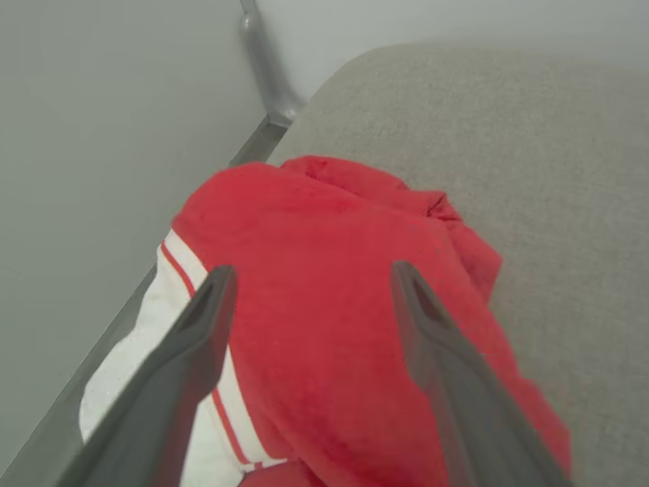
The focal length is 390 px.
(1) Looking at this photo, what's the depth of the surface at (175,112)? Answer in a sentence.
Solution: I'd estimate 53.3 cm.
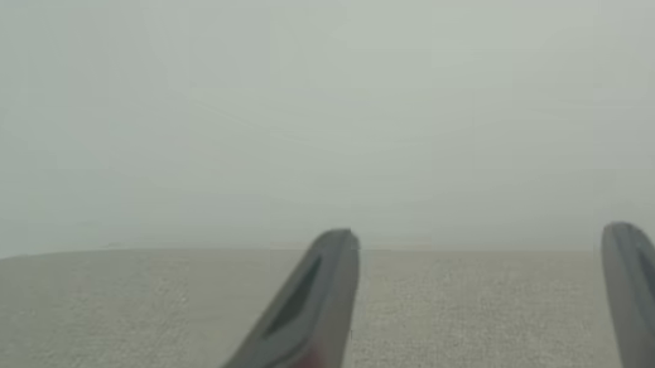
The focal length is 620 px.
(2) Looking at this photo, what's the depth of the surface at (99,363)? Answer in a sentence.
Solution: I'd estimate 40.9 cm.
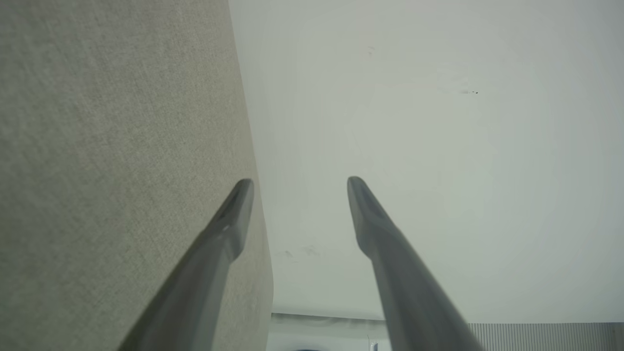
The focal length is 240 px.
(3) Looking at this photo, what's the depth of the surface at (160,48)? Answer in a sentence.
Solution: I'd estimate 17.9 cm.
